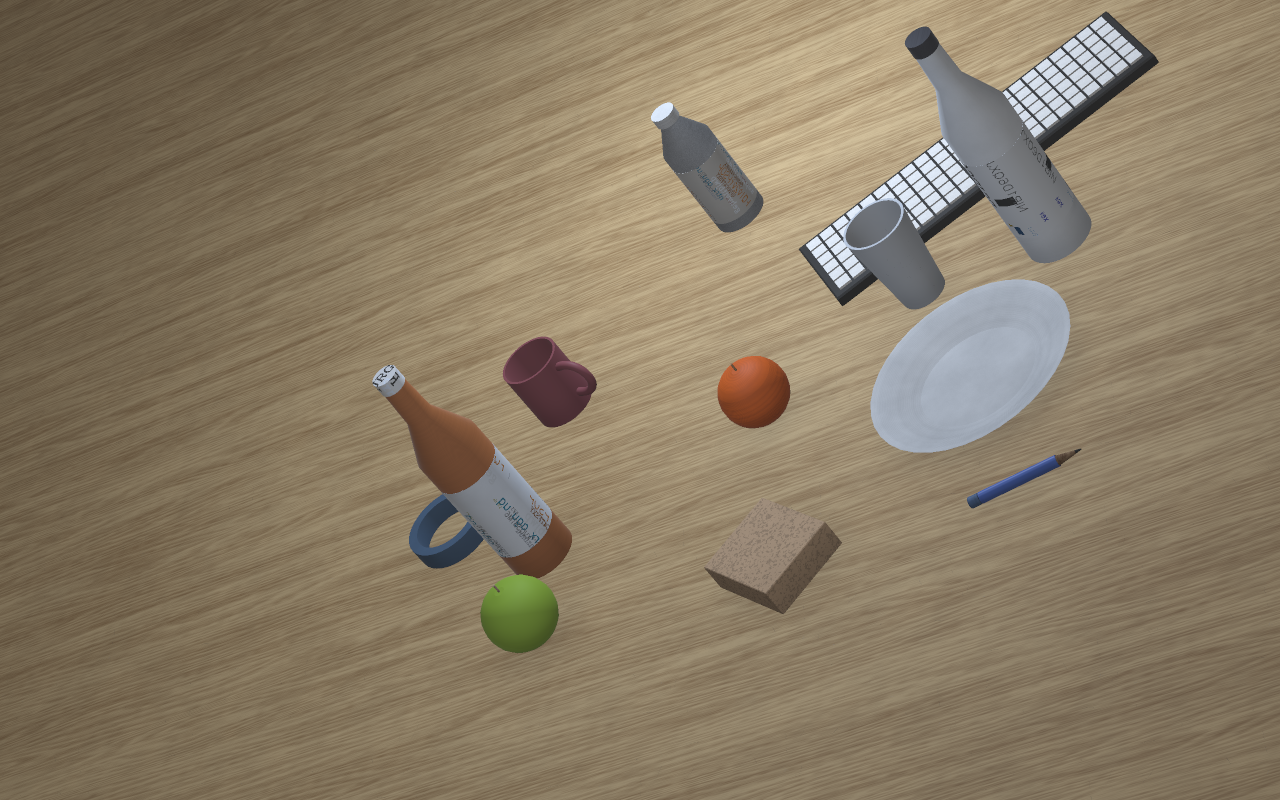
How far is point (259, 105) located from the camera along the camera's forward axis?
495.2 cm

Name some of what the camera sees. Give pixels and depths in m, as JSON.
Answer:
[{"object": "box", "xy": [773, 555], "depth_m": 3.532}, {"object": "cup", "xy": [895, 252], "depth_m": 3.676}]

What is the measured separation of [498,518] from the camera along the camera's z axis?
374.1 cm

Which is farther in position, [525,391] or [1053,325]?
[525,391]

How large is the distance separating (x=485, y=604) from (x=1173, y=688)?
0.852 metres

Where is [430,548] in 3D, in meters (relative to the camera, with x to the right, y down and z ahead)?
(-0.235, 0.167, 3.910)

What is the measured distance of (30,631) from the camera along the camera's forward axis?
14.213ft

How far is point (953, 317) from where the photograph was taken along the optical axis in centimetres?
366.4

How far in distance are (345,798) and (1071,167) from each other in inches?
40.65

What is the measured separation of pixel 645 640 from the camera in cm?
361.6

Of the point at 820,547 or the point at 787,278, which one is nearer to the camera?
the point at 820,547

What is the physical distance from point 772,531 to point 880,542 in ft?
0.391

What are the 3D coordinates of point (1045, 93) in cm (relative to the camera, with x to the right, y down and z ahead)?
(44.7, -33.8, 384.2)

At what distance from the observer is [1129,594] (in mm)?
3248

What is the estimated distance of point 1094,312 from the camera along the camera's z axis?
3561 mm

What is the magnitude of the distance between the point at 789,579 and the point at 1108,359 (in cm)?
38.9

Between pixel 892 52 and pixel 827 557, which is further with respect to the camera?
pixel 892 52

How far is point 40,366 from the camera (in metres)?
4.794
